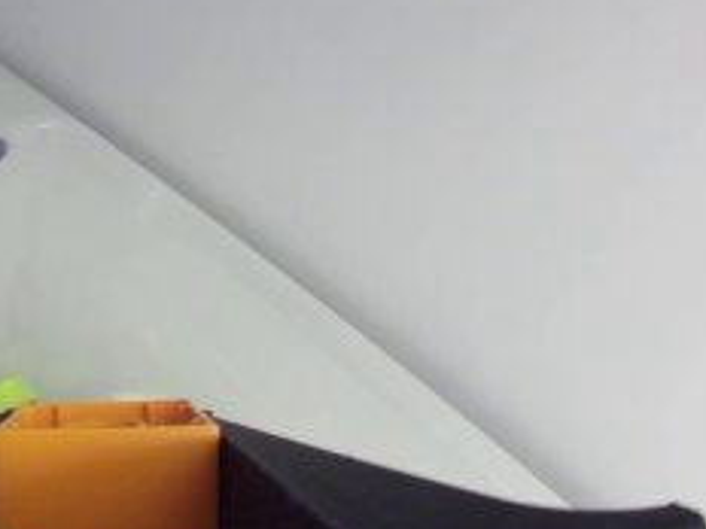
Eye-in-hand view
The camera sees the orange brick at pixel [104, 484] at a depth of 8.2 centimetres.
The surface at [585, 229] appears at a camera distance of 44.2 centimetres.
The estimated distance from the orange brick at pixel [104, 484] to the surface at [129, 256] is 20.9 centimetres.
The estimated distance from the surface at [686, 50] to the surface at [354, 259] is 29.3 centimetres.
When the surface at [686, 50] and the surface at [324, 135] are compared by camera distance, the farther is the surface at [324, 135].
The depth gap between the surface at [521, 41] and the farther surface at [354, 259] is 12.3 centimetres.
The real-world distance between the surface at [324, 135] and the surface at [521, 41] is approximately 17.0 centimetres.
